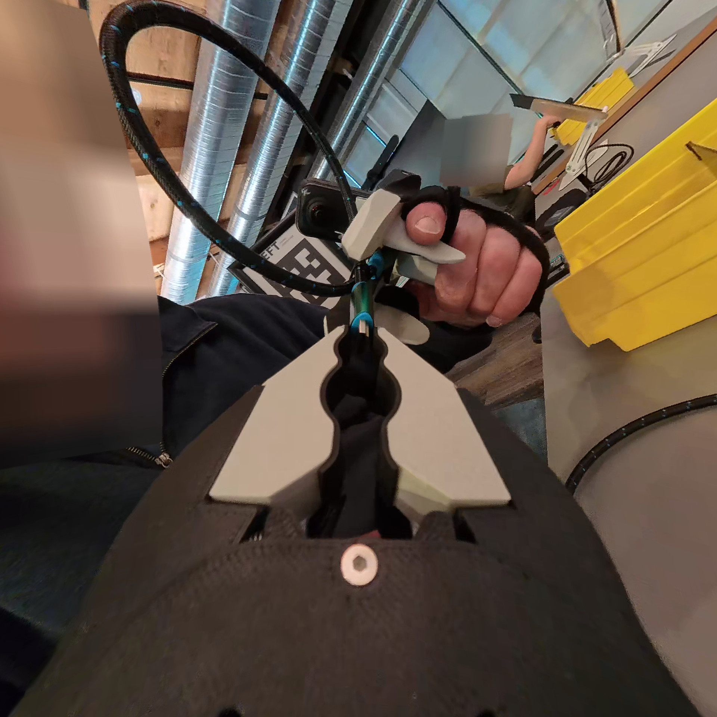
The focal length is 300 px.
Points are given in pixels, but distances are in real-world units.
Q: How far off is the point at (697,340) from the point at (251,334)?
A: The point at (697,340) lies at a distance from the point at (251,334) of about 438 millimetres.
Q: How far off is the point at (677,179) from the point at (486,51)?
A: The point at (677,179) lies at a distance from the point at (486,51) of about 5045 millimetres.
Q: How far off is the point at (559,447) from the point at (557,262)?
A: The point at (559,447) lies at a distance from the point at (557,262) of about 496 millimetres.
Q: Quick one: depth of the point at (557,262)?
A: The camera depth at the point at (557,262) is 622 millimetres.
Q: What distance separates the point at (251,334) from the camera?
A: In this image, the depth of the point at (251,334) is roughly 382 millimetres.
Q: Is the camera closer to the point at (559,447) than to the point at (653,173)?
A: yep
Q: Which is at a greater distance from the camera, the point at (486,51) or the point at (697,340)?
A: Comparing how far the point at (486,51) and the point at (697,340) are from the camera, the farther is the point at (486,51).
